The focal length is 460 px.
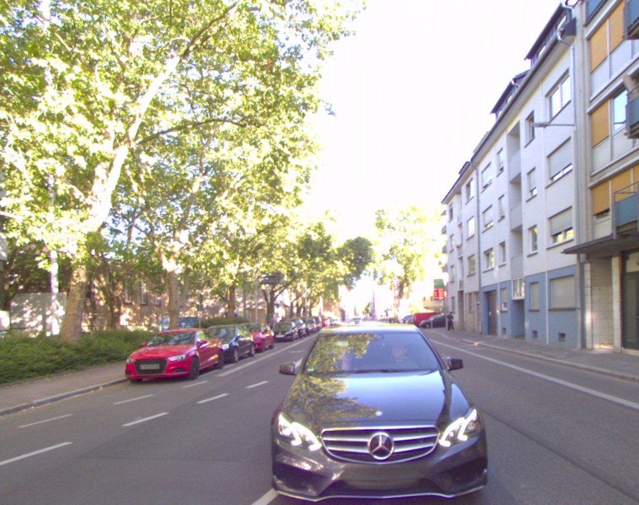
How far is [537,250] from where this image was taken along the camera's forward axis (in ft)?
75.0

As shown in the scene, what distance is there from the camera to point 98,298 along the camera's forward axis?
43720mm

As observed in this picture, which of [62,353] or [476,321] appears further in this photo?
[476,321]

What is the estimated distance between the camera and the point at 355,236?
5482 cm

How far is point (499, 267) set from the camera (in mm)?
27537

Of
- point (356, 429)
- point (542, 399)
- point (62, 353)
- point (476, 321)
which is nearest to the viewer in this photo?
point (356, 429)

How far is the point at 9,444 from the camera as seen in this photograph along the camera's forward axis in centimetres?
687

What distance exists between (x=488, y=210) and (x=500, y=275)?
5.41 m

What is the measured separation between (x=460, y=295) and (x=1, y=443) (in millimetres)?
36500

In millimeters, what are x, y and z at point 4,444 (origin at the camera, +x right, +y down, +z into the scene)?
(-4680, 2897, 6856)

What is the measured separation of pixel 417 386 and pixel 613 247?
505 inches

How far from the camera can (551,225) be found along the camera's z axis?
20.2 metres

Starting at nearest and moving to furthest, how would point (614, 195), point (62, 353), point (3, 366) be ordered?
1. point (3, 366)
2. point (62, 353)
3. point (614, 195)

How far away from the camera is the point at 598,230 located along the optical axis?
1618 cm

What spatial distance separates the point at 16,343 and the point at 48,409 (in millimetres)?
4856

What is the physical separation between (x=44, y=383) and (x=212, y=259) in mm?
19060

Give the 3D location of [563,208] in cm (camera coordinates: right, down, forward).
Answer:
(1027, -180, 1879)

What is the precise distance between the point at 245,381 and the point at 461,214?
100ft

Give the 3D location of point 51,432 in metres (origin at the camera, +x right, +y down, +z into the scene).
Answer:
(-4.34, 2.96, 7.44)

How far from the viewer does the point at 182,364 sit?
12109 millimetres

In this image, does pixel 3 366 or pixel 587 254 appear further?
pixel 587 254

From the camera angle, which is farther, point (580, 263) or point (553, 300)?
point (553, 300)

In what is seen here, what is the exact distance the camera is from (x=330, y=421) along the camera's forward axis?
3.51 meters
